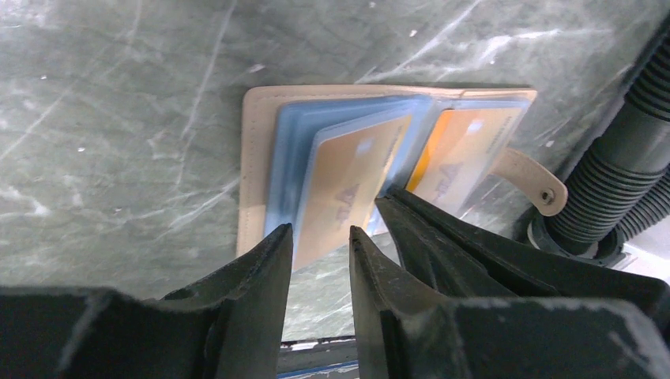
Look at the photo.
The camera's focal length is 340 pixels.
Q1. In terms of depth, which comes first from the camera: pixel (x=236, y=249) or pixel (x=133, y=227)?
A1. pixel (x=133, y=227)

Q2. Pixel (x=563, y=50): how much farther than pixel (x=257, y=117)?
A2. 4.5 centimeters

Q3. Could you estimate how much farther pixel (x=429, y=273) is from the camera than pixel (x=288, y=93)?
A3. 3.4 centimeters

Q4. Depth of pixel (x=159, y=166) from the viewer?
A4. 12.9 centimeters

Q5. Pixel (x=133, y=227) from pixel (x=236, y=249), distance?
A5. 5.3 centimeters

